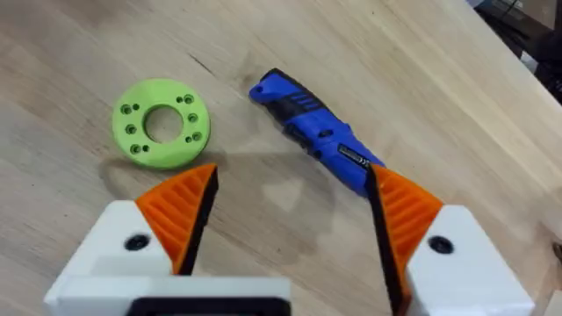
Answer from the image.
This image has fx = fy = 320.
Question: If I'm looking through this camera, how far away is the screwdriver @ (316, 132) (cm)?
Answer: 32.4 centimetres from the camera.

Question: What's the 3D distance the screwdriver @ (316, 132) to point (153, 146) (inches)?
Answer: It's about 6.3 inches.

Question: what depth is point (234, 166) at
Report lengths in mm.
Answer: Roughly 344 millimetres from the viewpoint.

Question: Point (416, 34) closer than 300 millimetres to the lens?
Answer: No.

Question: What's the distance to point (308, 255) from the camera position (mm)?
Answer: Depth: 367 millimetres.

